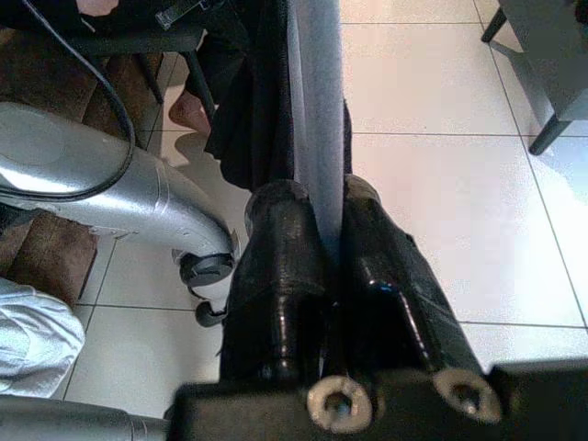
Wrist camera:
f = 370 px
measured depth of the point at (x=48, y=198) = 29.1 cm
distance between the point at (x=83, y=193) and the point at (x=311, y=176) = 30.4 cm
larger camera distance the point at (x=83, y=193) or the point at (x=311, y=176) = The point at (x=83, y=193)
